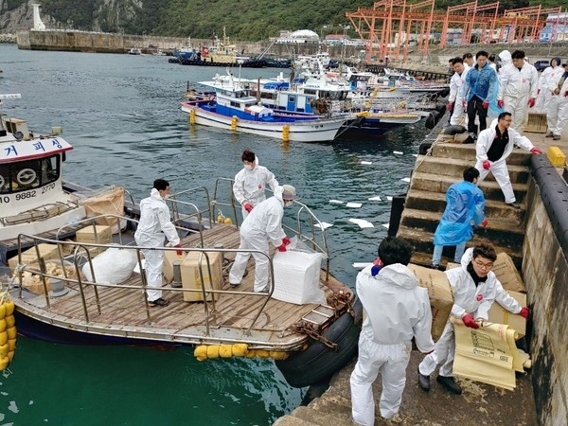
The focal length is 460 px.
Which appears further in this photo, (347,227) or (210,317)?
(347,227)

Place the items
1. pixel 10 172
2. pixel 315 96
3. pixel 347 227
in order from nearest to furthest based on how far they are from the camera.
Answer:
pixel 10 172 < pixel 347 227 < pixel 315 96

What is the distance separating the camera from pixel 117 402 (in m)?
6.45

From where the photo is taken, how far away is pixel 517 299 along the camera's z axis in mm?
5656

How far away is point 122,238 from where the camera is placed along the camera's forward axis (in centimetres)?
967

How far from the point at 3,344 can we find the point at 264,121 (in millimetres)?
23205

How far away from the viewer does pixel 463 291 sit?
4504 millimetres

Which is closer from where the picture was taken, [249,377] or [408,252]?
[408,252]

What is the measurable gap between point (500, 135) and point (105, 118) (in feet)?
100

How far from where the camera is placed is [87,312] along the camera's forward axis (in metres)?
6.19

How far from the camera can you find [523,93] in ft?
31.1

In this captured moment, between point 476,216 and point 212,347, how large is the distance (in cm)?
388

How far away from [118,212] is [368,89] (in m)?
31.8

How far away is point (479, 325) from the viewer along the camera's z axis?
15.1ft

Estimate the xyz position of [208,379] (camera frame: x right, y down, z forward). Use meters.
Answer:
(-1.13, 2.50, 6.95)

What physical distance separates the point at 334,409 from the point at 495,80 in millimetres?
7238

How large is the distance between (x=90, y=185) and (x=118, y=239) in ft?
32.8

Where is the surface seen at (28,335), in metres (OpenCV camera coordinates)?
(-3.97, 1.91, 7.19)

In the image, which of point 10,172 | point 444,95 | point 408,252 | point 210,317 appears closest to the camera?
point 408,252

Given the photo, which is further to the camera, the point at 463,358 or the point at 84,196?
the point at 84,196

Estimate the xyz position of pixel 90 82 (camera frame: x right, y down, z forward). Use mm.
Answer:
(-22202, -14928, 53000)

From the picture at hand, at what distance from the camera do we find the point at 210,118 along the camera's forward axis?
30.9 m

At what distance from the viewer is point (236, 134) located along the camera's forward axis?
29047 mm
